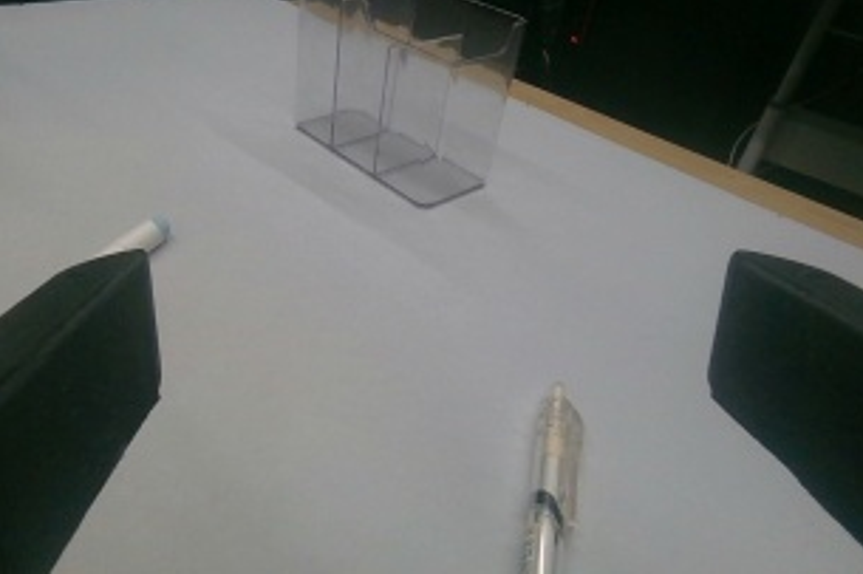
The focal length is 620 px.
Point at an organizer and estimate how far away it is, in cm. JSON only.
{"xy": [406, 49], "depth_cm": 32.0}
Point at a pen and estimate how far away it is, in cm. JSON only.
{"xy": [561, 425], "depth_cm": 22.0}
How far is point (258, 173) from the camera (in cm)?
36.2
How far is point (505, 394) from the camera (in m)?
0.24
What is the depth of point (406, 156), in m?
0.35
